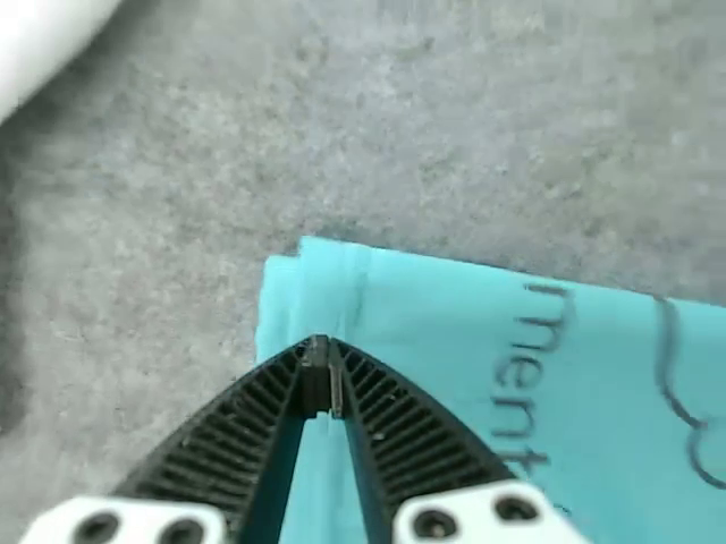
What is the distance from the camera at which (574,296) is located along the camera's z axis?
5.42 inches

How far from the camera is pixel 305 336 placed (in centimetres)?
14.3

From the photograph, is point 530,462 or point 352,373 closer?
point 352,373

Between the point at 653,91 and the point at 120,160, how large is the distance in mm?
139

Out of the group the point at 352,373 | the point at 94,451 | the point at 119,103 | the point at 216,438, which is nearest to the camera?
the point at 216,438

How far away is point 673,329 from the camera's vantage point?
13.7 centimetres

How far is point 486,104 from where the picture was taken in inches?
5.19

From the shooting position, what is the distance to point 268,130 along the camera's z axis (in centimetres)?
13.6

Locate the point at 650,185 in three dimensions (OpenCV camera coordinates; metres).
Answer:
(0.078, -0.021, 0.135)

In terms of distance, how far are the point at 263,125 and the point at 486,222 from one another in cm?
6.4

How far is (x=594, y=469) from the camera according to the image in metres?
0.140

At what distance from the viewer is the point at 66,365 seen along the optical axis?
0.153 m

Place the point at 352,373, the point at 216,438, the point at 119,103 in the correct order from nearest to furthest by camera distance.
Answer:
1. the point at 216,438
2. the point at 352,373
3. the point at 119,103

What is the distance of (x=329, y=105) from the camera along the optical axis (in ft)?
0.438

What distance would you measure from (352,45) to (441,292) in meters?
0.067

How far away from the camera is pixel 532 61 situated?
0.424ft

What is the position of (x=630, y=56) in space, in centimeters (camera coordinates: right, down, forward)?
(6.9, -5.2, 12.8)

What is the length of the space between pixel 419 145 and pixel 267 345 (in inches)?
2.76

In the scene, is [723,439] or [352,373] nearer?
[352,373]

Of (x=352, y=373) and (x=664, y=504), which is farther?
(x=664, y=504)

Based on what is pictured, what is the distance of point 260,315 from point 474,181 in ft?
0.229

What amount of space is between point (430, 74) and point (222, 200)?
0.064 metres

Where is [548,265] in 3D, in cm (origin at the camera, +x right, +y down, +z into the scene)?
(5.3, -0.1, 13.9)
